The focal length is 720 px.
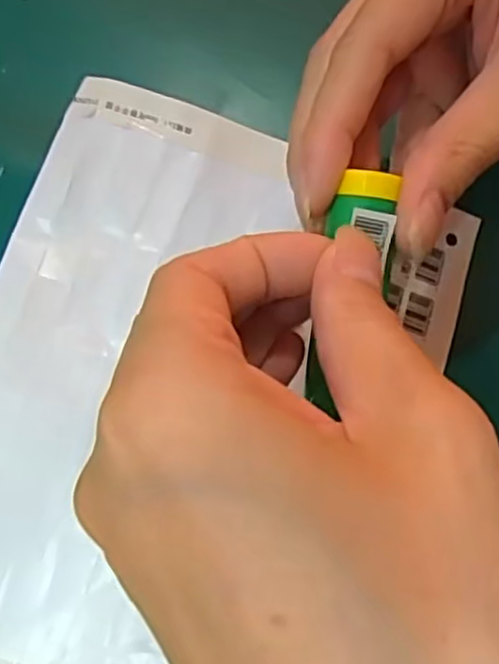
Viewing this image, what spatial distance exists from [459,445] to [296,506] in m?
0.030

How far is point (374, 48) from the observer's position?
178 millimetres

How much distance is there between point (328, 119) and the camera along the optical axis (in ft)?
0.590

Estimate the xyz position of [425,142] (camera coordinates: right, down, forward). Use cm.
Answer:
(4.6, -5.0, 18.8)

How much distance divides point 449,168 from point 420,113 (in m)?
0.043

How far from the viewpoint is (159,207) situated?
0.824 ft

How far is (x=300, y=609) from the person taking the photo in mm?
103

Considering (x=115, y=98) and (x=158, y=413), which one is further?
(x=115, y=98)

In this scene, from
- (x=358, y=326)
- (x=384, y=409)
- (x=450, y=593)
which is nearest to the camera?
(x=450, y=593)

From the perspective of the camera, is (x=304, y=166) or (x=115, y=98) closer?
(x=304, y=166)

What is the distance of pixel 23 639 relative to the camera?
0.231 m

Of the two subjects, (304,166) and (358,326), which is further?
(304,166)

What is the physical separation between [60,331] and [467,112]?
0.477 feet

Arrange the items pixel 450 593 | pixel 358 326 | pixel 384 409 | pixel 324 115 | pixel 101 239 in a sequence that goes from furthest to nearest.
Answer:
pixel 101 239
pixel 324 115
pixel 358 326
pixel 384 409
pixel 450 593

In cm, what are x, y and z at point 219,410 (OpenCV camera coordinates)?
(-0.5, 1.2, 11.5)

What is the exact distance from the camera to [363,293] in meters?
0.158

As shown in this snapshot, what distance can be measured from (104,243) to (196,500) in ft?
0.502

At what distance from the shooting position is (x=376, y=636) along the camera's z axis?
0.100m

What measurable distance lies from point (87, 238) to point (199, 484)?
15.4 cm

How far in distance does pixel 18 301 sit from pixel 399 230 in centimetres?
13.2

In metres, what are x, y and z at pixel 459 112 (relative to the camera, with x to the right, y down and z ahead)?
(0.056, -0.059, 0.190)

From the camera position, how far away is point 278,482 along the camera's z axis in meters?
0.110

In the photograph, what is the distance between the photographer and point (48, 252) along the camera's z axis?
24.5cm
